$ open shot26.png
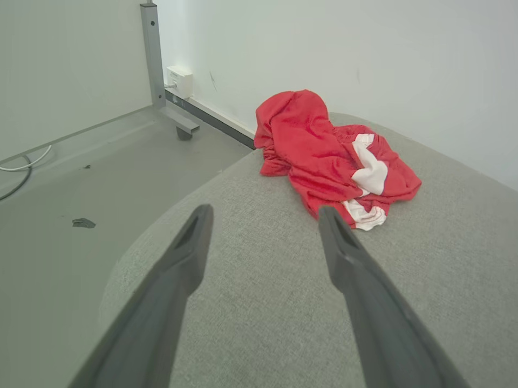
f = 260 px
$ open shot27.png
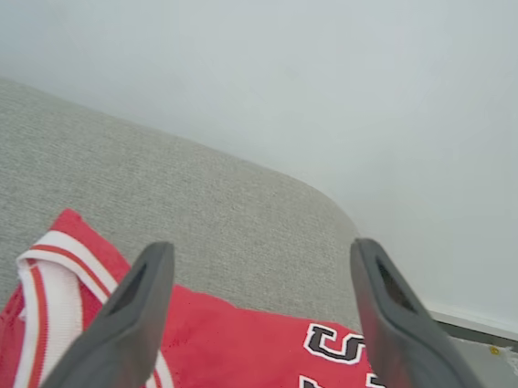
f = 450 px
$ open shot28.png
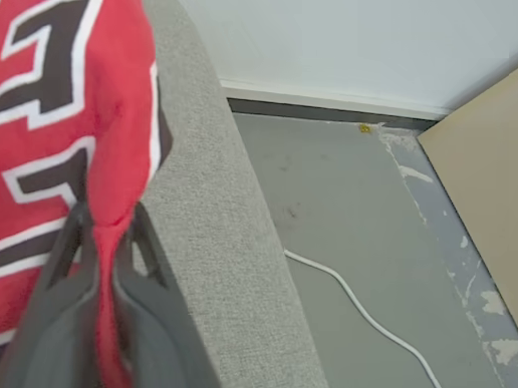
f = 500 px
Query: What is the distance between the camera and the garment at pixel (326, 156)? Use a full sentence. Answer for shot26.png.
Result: The picture puts the garment at pixel (326, 156) at a depth of 31.7cm.
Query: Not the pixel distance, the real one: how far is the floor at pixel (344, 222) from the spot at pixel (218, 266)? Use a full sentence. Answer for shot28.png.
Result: distance from the floor at pixel (344, 222) to the spot at pixel (218, 266) is roughly 54.2cm
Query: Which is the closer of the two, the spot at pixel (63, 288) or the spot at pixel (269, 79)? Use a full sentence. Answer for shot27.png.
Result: Checking the spot at pixel (63, 288) against the spot at pixel (269, 79), the one with less depth is the spot at pixel (63, 288).
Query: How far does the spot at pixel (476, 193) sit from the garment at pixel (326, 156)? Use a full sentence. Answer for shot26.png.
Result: The 3D distance between the garment at pixel (326, 156) and the spot at pixel (476, 193) comes to 22.3cm.
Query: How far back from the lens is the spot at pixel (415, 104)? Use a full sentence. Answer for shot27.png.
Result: The spot at pixel (415, 104) sits 54.7cm from the camera.
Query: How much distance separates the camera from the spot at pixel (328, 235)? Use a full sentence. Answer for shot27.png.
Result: The camera sees the spot at pixel (328, 235) at a depth of 38.8cm.
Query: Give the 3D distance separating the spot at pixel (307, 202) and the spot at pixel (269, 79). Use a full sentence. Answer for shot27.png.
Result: A straight line from the spot at pixel (307, 202) to the spot at pixel (269, 79) would be 17.7cm long.
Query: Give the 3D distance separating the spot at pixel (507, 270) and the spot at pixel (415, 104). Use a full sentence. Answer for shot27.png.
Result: Measured point to point, the spot at pixel (507, 270) and the spot at pixel (415, 104) are 39.1cm apart.
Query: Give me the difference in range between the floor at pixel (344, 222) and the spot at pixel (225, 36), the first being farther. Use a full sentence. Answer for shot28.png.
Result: How much farther the floor at pixel (344, 222) is than the spot at pixel (225, 36) from the camera: 12.0cm.
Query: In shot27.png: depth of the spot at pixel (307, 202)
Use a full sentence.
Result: The distance from the camera to the spot at pixel (307, 202) is 41.3cm.
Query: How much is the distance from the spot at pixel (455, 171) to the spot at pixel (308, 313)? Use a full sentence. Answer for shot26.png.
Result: In the real scene, the spot at pixel (455, 171) and the spot at pixel (308, 313) are separated by 33.8cm, point to point.
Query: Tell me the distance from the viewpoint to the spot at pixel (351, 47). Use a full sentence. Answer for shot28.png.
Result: As far as I can tell, the spot at pixel (351, 47) is 76.6cm from the camera.
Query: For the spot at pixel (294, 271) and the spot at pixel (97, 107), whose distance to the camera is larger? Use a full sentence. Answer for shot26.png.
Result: Looking at the spot at pixel (294, 271) and the spot at pixel (97, 107), the one further back is the spot at pixel (97, 107).
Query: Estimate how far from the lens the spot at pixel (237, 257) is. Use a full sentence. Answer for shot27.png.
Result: Relative to the camera, the spot at pixel (237, 257) sits at a depth of 30.0cm.
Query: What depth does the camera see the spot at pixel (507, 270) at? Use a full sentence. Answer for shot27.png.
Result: Along the camera's viewing axis, the spot at pixel (507, 270) is 74.1cm out.
